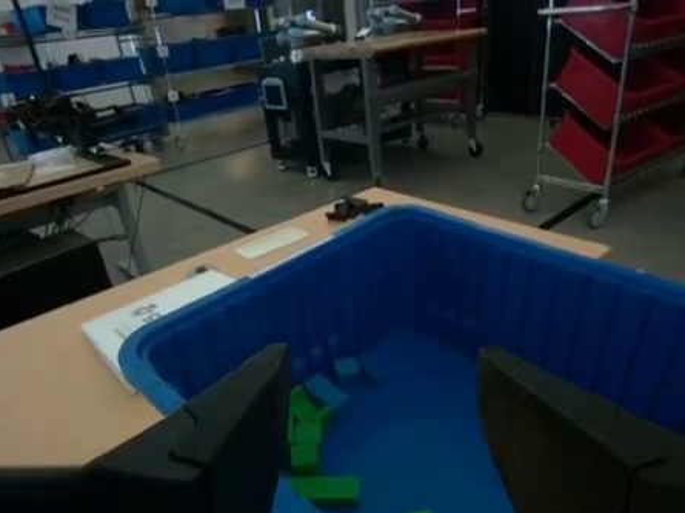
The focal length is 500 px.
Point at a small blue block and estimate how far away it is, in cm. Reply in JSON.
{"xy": [328, 393], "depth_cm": 62.8}
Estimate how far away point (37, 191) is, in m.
2.08
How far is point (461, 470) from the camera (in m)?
0.55
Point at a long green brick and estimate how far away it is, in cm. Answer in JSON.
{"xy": [328, 487], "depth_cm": 52.2}
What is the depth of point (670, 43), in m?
2.70
